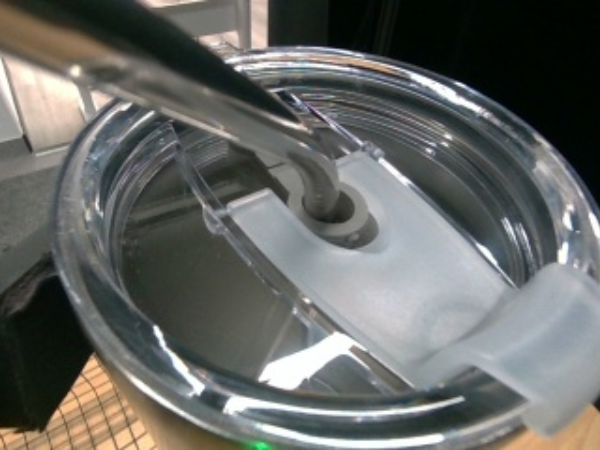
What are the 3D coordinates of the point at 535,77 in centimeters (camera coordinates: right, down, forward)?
(62.3, -39.0, 109.5)

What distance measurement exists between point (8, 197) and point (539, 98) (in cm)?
165.4

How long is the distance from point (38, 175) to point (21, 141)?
9.61 inches

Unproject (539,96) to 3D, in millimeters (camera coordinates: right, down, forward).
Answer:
(635, -342, 1100)

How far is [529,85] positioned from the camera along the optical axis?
1.115 m

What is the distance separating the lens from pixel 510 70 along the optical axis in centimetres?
115.2

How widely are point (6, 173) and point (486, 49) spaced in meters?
1.639

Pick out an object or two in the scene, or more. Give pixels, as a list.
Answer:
- bent straw (171, 77)

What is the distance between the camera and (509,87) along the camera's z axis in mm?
1177

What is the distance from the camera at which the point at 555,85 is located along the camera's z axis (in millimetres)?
1048

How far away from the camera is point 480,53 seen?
1.220 m

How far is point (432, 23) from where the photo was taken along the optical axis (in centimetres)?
131.9

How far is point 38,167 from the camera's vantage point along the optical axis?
1.441m

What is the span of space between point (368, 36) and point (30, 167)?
4.369ft

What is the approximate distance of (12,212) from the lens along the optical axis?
1.279m

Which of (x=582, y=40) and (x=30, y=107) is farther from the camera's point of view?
(x=30, y=107)

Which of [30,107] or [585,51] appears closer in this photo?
[585,51]
